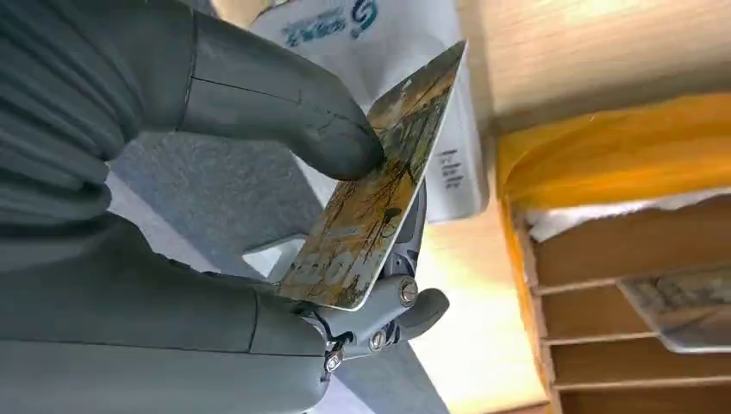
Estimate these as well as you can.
Question: Could you tell me how far apart the spot at column 366, row 72 and the spot at column 261, row 196 really are in cm? Number only.
Answer: 122.2

Question: Tell me how far into the scene the spot at column 366, row 72 sits, measured from the camera. Use cm. Number only.
Answer: 15.9

Question: Between the spot at column 560, row 373 and the spot at column 705, row 142, which is at greater depth?
Answer: spot at column 560, row 373

Question: Verify: the spot at column 197, row 196 has smaller depth from the camera than the spot at column 611, row 170.
Answer: no

